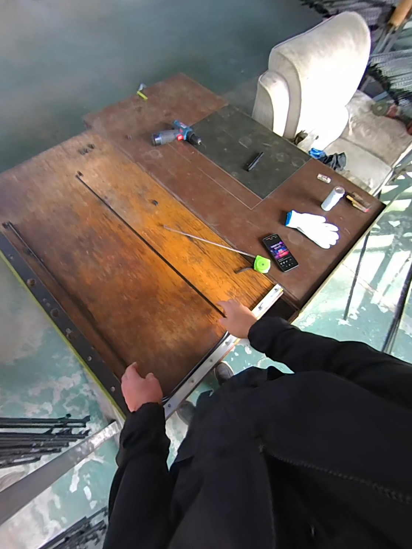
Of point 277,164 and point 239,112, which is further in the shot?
point 239,112

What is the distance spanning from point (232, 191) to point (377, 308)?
143.6 cm

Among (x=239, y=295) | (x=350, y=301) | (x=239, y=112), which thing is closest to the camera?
(x=239, y=295)

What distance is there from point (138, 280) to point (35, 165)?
2.438ft

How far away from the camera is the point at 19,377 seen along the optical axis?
4.375 feet

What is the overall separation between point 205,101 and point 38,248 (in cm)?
117.5

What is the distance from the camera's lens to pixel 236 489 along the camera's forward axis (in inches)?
8.03

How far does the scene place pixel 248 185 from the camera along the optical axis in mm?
1019

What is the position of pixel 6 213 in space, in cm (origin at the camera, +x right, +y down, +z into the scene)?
(-79.1, -24.3, 86.8)

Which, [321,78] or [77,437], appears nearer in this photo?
[77,437]

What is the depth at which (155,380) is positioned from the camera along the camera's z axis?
0.569m

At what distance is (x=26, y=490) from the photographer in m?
0.518

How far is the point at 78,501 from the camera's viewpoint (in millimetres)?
1116

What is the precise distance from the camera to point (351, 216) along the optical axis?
94.6cm

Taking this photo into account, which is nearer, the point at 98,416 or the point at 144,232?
the point at 144,232

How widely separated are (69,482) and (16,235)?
126.1 cm

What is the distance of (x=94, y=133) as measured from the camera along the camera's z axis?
1.088 metres

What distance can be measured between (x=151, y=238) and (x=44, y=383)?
3.996 feet

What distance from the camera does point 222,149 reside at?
1092 mm

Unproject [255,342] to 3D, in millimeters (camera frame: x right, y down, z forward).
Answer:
(129, 178, 574)

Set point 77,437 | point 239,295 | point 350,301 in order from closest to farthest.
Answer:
1. point 239,295
2. point 77,437
3. point 350,301

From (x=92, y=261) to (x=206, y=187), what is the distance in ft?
1.873

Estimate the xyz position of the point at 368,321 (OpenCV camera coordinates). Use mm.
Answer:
(1169, 341, 1571)
